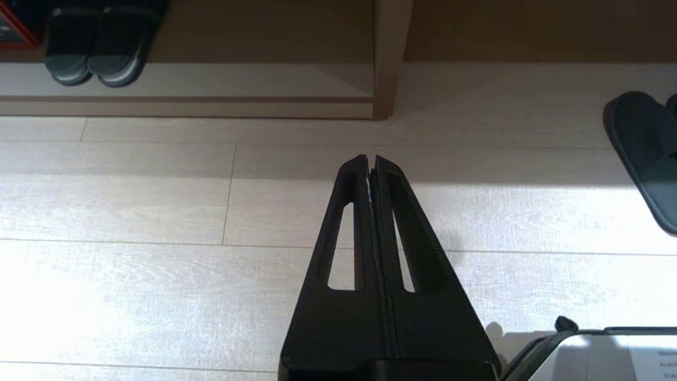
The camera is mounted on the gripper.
estimated depth of the spot at (33, 289):
679mm.
the spot at (115, 126) depth from viewpoint:
788mm.
Euclidean the spot at (115, 126)–the spot at (262, 67):
319mm.
the spot at (567, 278) depth (from camera):
666mm.
3D distance between the spot at (392, 92) and the spot at (261, 102):
237mm.
depth reading for the spot at (409, 163):
739mm.
